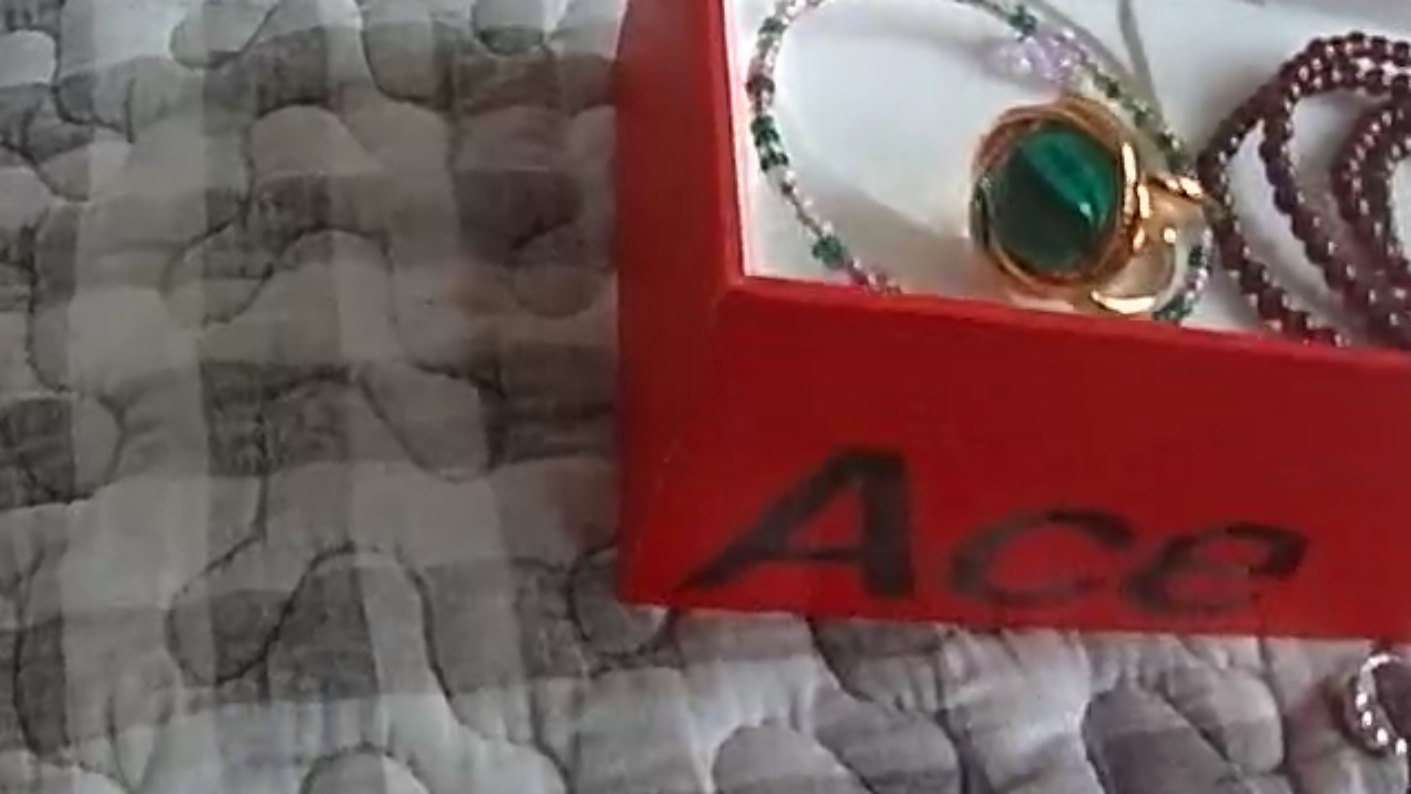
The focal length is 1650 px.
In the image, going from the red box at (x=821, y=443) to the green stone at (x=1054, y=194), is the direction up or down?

up

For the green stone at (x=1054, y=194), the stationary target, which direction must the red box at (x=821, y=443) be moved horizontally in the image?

right

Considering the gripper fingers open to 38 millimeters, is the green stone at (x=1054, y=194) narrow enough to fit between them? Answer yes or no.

Yes.

